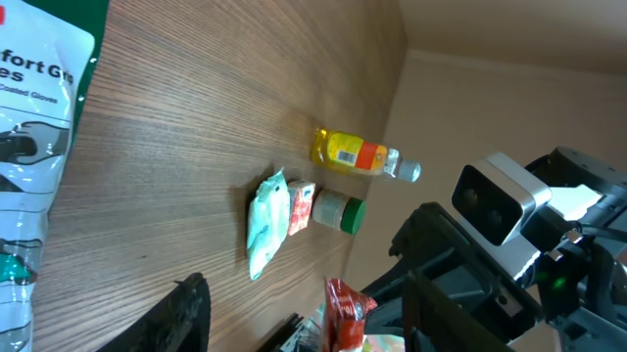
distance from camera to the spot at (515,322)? Looks like 7.6 inches.
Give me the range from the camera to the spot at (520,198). Estimated at 6.7 inches.
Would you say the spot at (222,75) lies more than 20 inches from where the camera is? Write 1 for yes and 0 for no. 0
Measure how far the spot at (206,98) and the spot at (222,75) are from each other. Straight line: 1.1 inches.
